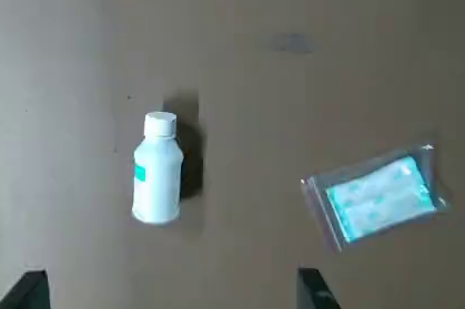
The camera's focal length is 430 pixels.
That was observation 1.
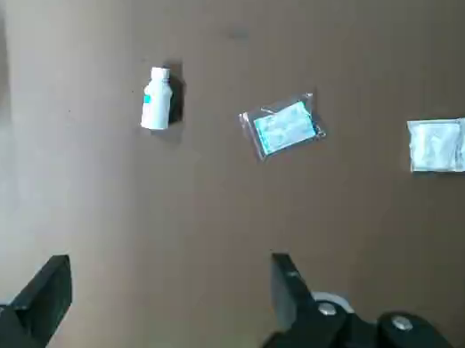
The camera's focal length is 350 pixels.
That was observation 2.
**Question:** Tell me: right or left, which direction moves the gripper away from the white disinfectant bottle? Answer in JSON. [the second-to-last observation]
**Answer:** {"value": "right"}

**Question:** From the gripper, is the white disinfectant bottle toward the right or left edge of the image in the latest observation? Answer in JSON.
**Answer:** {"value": "left"}

